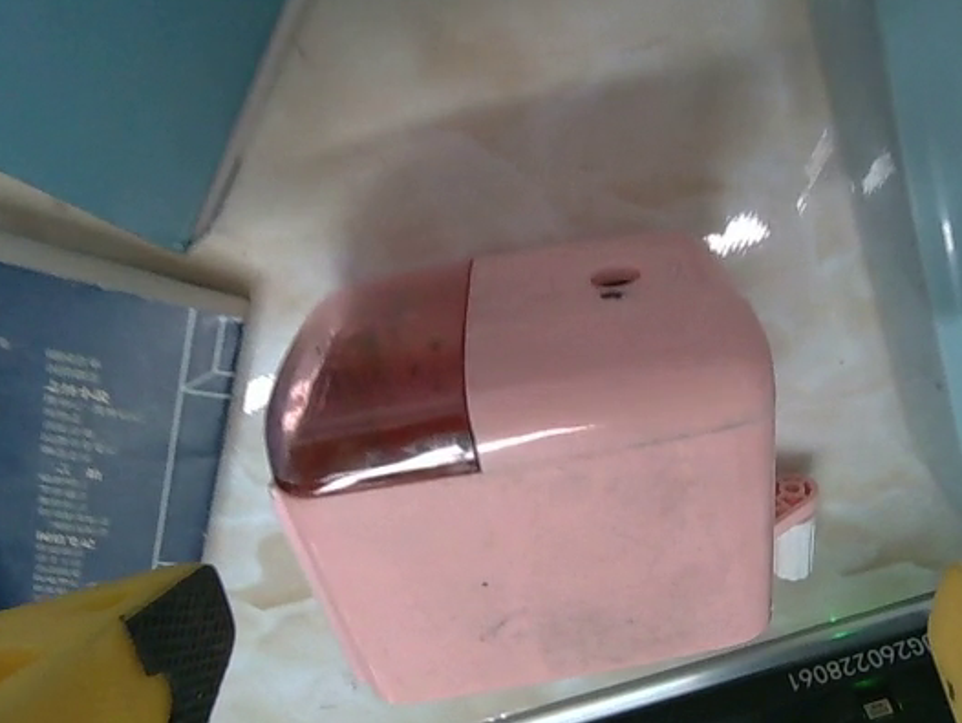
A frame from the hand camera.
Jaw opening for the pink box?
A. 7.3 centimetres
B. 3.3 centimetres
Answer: A. 7.3 centimetres
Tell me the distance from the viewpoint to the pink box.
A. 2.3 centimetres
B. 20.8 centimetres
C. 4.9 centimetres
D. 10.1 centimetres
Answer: D. 10.1 centimetres
